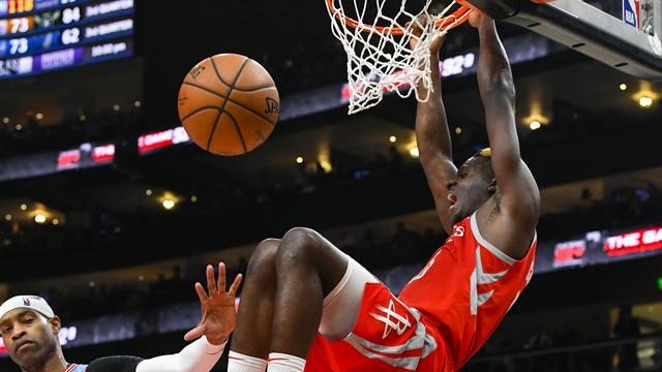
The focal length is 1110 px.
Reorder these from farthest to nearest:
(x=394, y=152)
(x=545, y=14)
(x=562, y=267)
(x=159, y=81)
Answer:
(x=159, y=81) > (x=394, y=152) > (x=562, y=267) > (x=545, y=14)

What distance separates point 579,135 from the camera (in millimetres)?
18219

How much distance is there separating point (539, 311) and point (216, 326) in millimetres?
13941

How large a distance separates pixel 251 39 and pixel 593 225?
33.6ft

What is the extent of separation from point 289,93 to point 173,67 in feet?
15.7

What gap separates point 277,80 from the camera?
21578 mm

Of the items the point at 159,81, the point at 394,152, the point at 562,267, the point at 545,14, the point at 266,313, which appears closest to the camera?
the point at 266,313

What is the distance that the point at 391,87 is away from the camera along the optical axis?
16.5 feet

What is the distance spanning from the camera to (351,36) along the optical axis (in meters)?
5.28

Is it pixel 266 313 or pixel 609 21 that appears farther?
pixel 609 21

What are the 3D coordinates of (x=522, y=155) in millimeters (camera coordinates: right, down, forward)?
(3198, -509, 18562)

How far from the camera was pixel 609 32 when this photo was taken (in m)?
4.71

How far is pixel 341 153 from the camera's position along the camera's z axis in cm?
2358

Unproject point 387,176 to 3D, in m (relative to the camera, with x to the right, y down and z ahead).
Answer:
(1.02, -0.18, 20.06)

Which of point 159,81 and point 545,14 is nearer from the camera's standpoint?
point 545,14

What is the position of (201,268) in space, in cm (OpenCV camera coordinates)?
(-284, 180, 2441)

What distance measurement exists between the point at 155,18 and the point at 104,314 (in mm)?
6975

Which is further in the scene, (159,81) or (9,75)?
(159,81)

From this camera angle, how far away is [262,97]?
16.0 feet

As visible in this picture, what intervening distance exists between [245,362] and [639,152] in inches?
597

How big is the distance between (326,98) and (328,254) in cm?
1719

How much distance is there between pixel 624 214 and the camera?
16828mm

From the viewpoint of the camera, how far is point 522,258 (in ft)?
13.6
